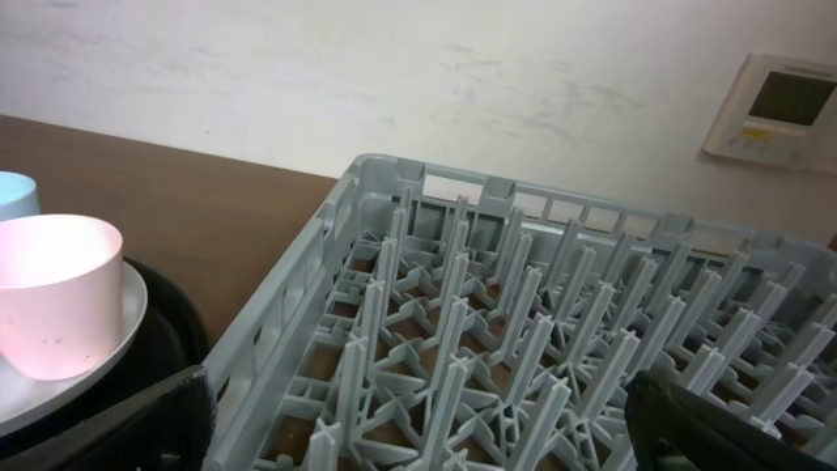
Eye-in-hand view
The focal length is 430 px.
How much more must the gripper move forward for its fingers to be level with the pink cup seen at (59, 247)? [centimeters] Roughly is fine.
It's 17 centimeters.
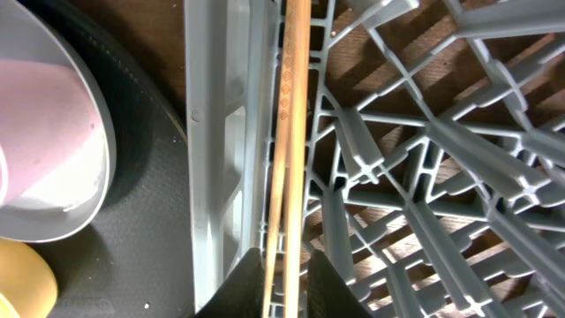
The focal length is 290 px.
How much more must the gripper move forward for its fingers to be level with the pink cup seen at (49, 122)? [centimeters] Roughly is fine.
It's 7 centimeters.
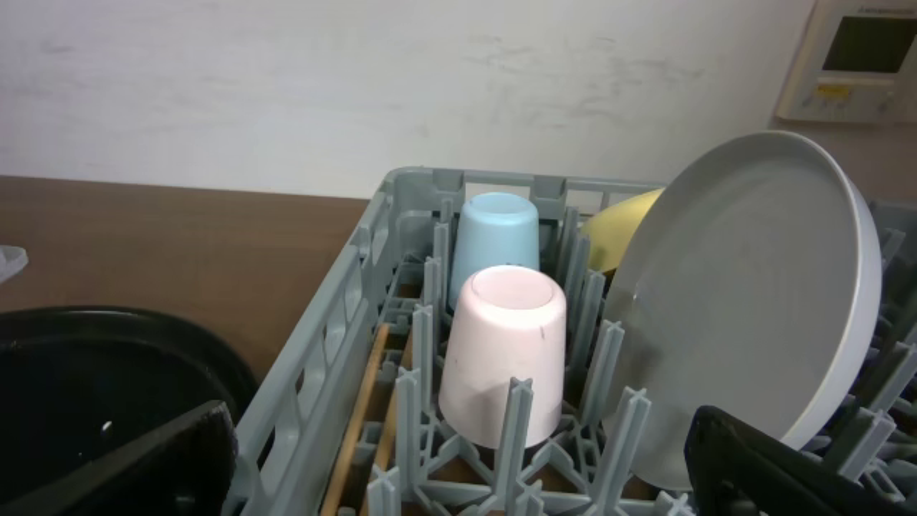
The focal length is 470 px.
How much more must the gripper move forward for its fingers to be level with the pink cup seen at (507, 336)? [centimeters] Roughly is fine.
It's 12 centimeters.
